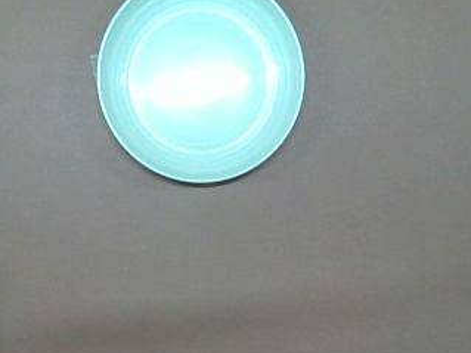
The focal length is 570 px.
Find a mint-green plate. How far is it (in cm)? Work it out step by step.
Pixel: (201, 64)
Opposite edges: (96, 76), (303, 76)
Size in the image = 303 - 96 = 207 px
True size: about 19.7 cm
Distance = focal length * true size / size in the image = 570 * 19.7 / 207 = 54.2 cm
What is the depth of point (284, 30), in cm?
54.2
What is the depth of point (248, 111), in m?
0.560
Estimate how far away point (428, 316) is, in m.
0.598
